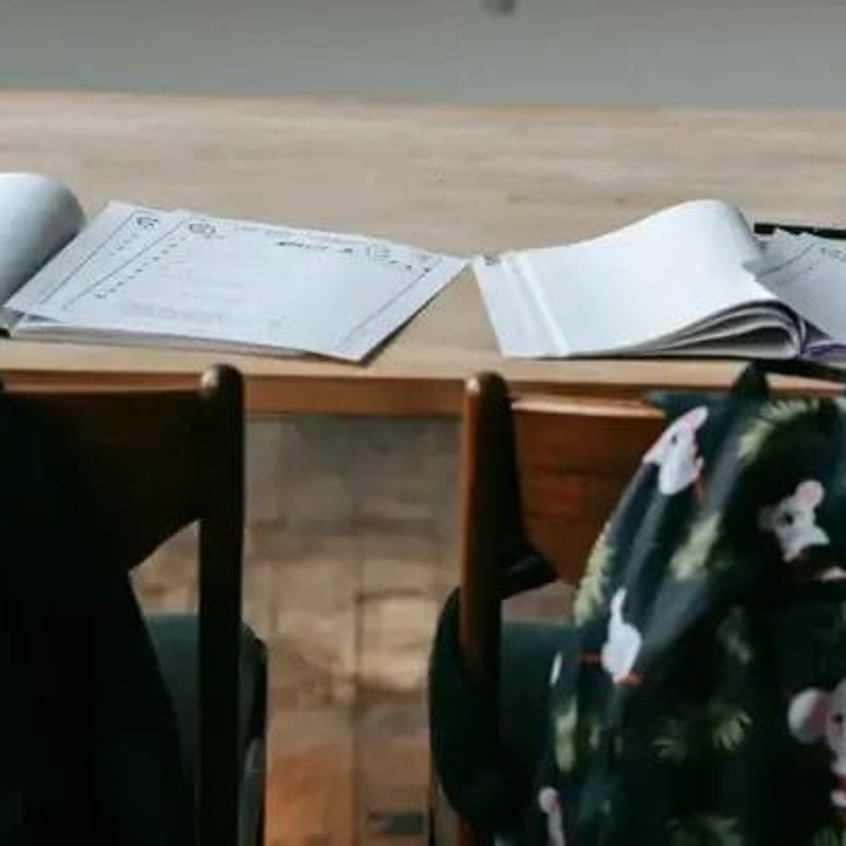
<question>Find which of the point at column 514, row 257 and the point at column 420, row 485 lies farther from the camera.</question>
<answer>the point at column 420, row 485</answer>
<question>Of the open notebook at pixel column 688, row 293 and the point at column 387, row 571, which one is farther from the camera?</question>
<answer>the point at column 387, row 571</answer>
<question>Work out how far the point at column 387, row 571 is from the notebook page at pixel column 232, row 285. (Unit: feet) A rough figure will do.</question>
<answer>4 feet</answer>
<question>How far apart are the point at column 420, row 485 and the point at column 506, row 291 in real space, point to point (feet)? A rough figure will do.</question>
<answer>4 feet</answer>
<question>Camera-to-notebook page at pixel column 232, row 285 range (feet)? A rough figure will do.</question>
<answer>6 feet</answer>
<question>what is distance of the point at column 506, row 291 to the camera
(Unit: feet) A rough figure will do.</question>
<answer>6 feet</answer>
